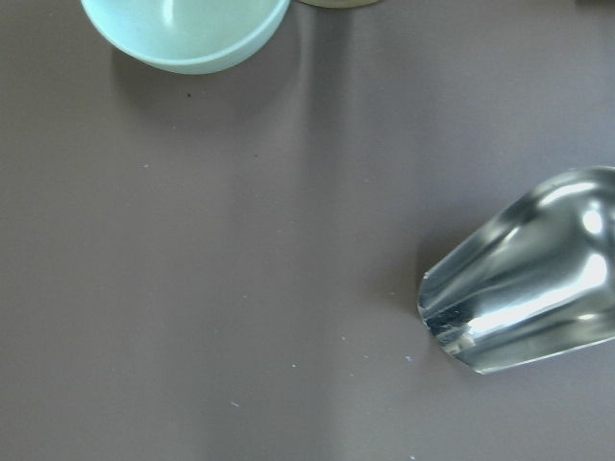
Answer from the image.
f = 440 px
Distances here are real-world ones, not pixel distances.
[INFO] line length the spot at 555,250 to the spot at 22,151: 369 millimetres.
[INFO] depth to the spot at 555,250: 270 millimetres.
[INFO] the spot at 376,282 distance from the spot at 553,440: 149 millimetres.
